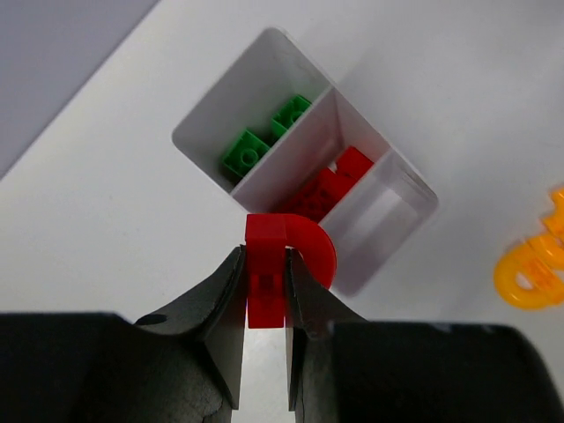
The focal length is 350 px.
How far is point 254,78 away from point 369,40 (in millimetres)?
164

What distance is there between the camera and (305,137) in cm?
23.7

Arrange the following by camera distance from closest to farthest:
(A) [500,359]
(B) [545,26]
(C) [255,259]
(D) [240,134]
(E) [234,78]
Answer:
1. (A) [500,359]
2. (C) [255,259]
3. (E) [234,78]
4. (D) [240,134]
5. (B) [545,26]

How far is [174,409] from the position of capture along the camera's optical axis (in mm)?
54

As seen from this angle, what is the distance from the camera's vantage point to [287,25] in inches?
13.72

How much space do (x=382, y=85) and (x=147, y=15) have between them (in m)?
0.278

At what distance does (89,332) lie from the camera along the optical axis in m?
0.033

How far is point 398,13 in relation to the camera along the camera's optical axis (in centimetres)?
32.4

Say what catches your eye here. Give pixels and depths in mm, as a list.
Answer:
- small red curved plastic lego (311,251): 152 mm

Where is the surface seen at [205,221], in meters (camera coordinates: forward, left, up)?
(0.339, 0.074, -0.008)

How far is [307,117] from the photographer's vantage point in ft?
0.708

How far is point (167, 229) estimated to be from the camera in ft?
1.137

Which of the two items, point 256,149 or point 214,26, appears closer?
point 256,149

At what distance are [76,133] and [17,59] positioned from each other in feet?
0.283

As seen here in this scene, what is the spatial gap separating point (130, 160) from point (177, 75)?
0.344ft

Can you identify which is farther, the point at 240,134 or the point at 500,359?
the point at 240,134

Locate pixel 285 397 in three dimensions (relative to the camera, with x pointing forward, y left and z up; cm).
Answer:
(29.9, -0.4, -16.1)

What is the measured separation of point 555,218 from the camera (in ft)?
0.878
